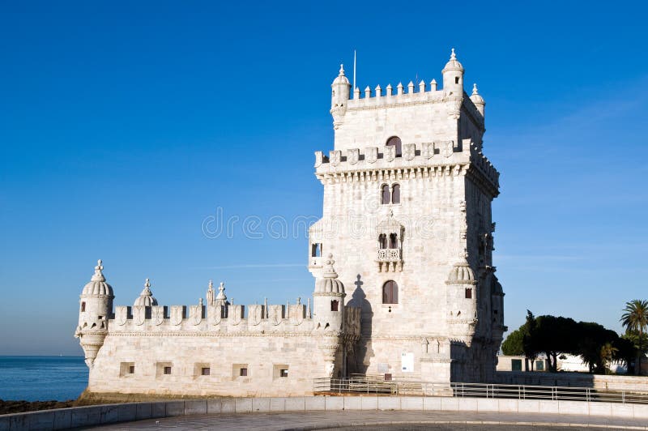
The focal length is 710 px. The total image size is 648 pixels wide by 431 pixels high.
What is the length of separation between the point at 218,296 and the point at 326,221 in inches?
497

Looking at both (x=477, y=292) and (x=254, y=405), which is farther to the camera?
(x=477, y=292)

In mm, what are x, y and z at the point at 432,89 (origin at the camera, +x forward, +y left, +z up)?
(44219, -6758, 7872)

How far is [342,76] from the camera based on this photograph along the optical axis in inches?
1836

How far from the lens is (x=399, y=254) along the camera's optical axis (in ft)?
137

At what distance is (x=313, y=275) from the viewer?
4609cm

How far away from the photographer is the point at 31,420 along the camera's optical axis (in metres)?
21.7

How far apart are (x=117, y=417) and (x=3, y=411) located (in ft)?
70.5

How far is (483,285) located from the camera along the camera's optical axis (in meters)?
45.2

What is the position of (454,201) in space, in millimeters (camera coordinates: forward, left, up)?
(41750, -7719, 836)

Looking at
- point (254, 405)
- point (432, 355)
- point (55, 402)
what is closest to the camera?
point (254, 405)

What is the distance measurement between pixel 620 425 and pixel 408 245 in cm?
1797

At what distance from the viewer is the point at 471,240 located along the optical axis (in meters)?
43.1

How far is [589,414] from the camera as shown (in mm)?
29984

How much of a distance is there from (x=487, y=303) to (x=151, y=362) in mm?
21563

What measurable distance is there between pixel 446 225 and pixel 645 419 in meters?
16.2

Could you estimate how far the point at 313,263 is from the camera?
45.9 metres

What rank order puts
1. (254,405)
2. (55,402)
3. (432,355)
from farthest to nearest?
(55,402), (432,355), (254,405)

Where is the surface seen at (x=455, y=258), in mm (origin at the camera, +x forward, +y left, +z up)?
(41062, -7639, -2515)

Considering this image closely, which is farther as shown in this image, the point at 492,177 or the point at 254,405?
the point at 492,177

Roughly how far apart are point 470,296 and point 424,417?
1285 cm

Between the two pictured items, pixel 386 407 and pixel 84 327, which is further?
pixel 84 327

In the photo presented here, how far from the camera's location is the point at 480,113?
50.5 metres
